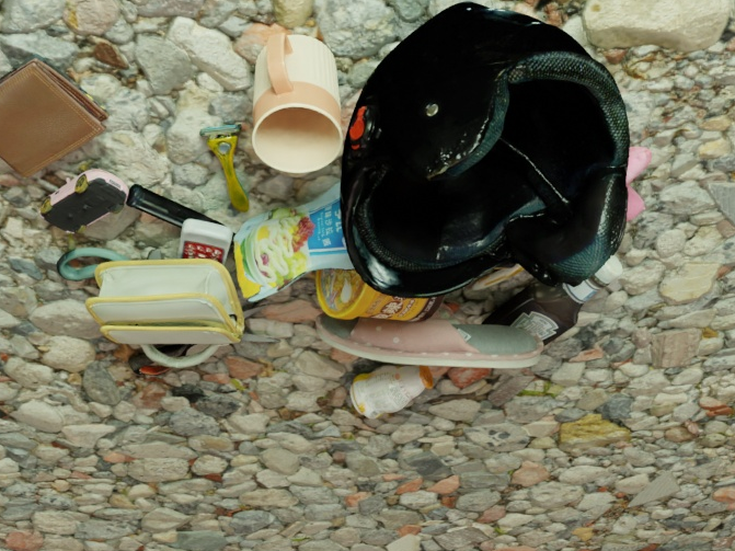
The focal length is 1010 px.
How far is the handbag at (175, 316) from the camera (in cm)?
117.1
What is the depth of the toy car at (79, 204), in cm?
108.1
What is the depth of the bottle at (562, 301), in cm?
123.8
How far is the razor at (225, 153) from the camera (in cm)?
106.6
